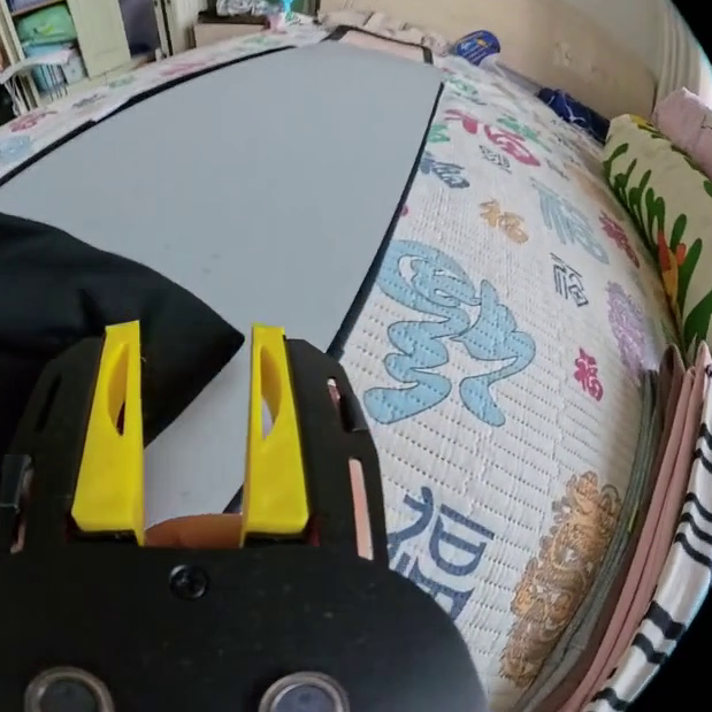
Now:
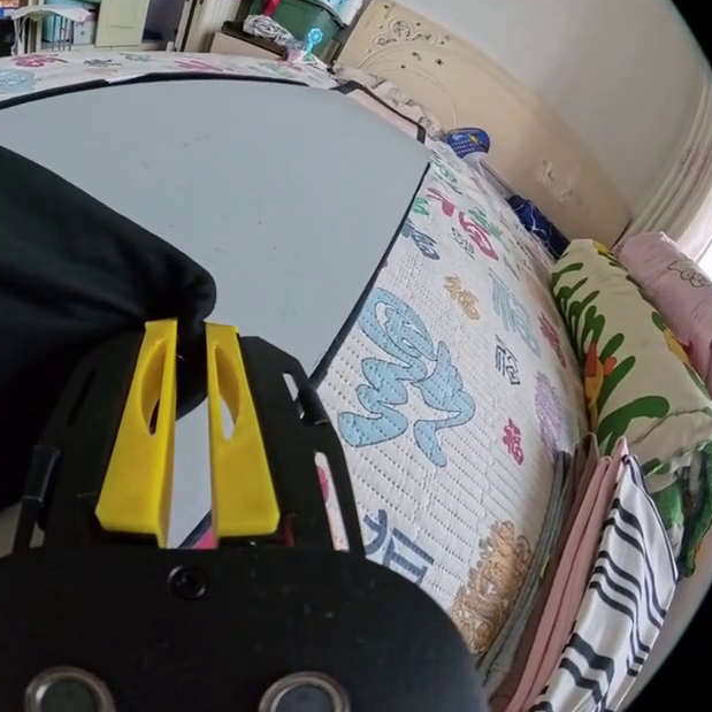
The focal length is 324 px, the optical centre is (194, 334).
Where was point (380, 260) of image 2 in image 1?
[396, 208]
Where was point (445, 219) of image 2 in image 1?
[470, 138]
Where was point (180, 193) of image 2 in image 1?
[173, 211]
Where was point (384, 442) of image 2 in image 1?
[423, 412]
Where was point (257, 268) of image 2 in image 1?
[256, 263]
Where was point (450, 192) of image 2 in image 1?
[471, 107]
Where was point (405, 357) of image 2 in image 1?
[441, 310]
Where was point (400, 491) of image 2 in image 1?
[446, 463]
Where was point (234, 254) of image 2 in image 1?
[232, 256]
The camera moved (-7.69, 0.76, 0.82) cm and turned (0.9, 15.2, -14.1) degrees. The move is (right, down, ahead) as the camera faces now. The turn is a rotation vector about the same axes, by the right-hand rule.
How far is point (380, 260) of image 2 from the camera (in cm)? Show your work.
In image 1: (396, 208)
Lens distortion: too large to triangulate
Estimated depth ≈ 44.0 cm
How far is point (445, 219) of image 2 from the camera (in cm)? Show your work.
In image 1: (470, 138)
Lens distortion: too large to triangulate
Estimated depth ≈ 66.4 cm
